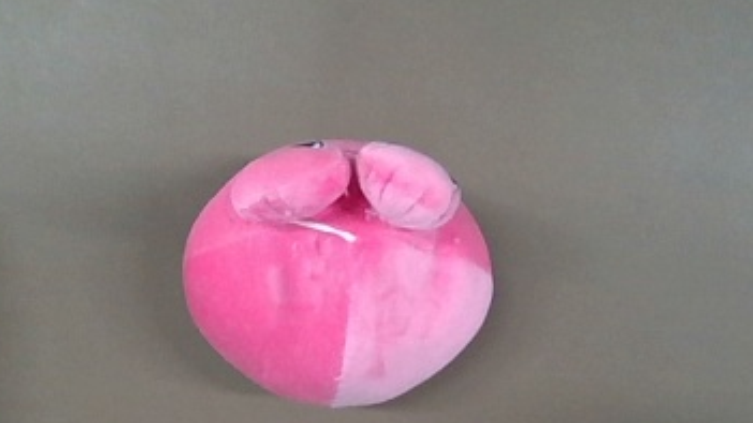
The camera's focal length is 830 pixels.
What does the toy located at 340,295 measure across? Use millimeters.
Roughly 184 millimeters.

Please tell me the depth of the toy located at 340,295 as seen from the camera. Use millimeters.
Roughly 446 millimeters.

